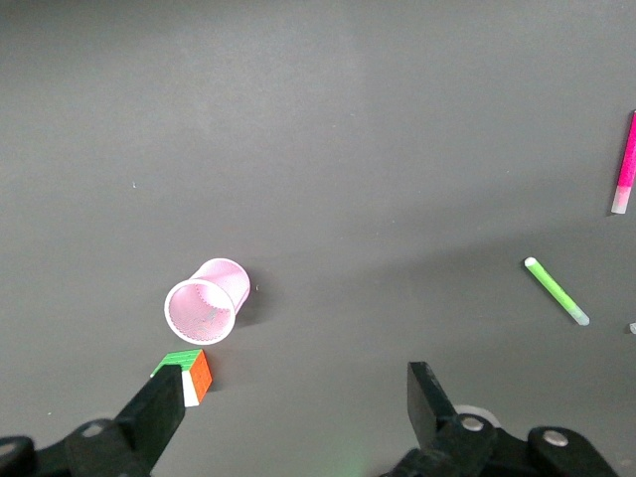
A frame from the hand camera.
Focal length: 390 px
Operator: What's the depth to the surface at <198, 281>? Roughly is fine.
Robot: 47 centimetres.
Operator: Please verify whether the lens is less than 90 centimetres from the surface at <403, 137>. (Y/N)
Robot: Y
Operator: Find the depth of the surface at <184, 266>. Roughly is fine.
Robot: Roughly 57 centimetres.
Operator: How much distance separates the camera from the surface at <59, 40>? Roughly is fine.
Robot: Roughly 49 centimetres.
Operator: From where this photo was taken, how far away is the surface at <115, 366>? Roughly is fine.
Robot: Looks like 62 centimetres.
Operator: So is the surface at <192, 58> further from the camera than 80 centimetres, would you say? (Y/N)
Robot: N
